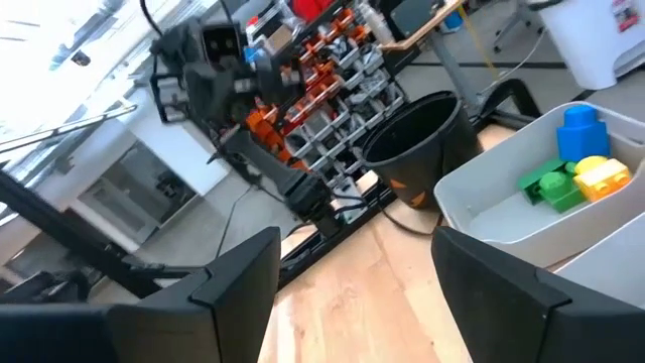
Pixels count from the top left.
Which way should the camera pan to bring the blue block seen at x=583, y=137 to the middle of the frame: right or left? right
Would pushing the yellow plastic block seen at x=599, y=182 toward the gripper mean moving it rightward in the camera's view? no
